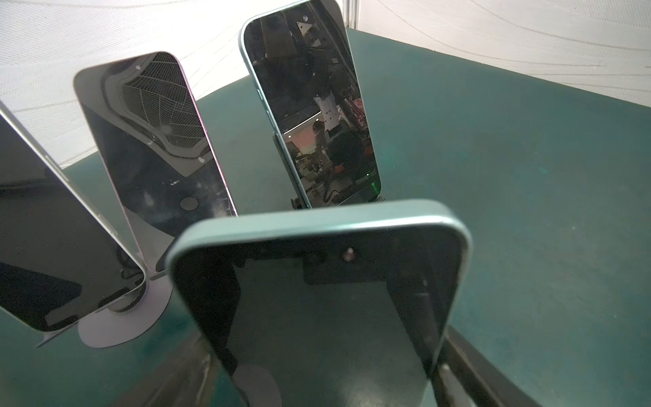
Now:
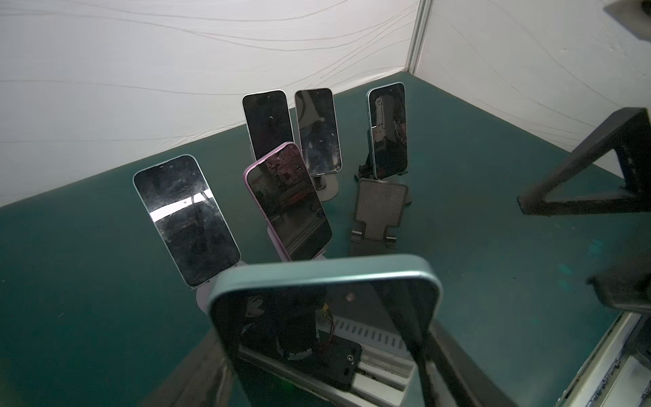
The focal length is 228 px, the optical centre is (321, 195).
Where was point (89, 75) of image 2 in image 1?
out of view
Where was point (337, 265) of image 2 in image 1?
moved
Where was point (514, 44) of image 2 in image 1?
out of view
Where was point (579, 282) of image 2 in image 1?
out of view
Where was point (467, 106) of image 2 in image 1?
[439, 57]
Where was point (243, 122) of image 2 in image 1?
[86, 151]
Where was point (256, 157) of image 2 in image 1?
out of view
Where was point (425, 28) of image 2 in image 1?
out of view
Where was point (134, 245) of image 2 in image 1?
out of view
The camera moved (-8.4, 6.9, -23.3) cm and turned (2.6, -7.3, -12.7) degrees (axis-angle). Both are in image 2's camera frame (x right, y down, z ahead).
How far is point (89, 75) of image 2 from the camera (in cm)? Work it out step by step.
Match in image 1: out of view, so can't triangulate
Depth by eye ≈ 42.1 cm
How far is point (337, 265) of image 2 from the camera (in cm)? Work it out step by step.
Match in image 1: it moved, so can't triangulate
Depth by eye ≈ 6.2 cm
